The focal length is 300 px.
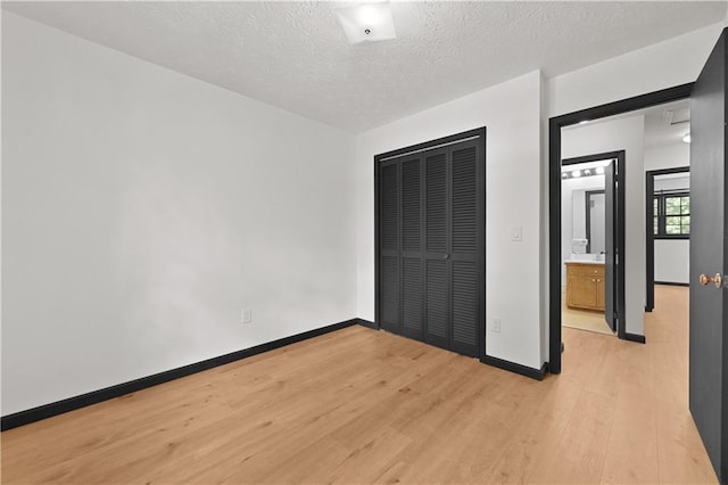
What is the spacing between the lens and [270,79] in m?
2.69

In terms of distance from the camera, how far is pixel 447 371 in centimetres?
270

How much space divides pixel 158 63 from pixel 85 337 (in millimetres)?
2153

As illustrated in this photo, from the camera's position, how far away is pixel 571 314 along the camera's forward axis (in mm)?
4582

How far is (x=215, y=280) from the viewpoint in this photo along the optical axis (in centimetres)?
281

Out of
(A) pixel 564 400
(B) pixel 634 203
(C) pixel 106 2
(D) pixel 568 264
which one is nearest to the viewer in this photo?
(C) pixel 106 2

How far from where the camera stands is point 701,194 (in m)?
1.78

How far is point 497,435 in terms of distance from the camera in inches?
72.0

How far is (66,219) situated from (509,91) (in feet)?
11.7

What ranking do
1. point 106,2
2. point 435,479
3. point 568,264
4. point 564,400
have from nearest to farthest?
point 435,479
point 106,2
point 564,400
point 568,264

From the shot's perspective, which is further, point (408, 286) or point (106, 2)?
point (408, 286)

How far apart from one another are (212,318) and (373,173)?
97.5 inches

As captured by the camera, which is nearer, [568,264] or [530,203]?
[530,203]

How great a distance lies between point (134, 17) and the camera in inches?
76.0

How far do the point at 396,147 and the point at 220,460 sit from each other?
10.9ft

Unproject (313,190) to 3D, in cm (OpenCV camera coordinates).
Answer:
(-60, -62, 363)

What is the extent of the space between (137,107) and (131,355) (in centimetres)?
192

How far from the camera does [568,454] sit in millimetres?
1666

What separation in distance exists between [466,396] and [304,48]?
284 centimetres

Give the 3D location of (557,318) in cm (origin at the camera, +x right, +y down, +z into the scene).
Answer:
(169, 66, 266)

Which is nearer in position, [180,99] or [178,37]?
[178,37]

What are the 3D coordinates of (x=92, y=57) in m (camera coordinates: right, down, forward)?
(-1.94, -1.32, 2.18)

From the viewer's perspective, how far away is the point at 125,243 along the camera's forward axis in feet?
7.64
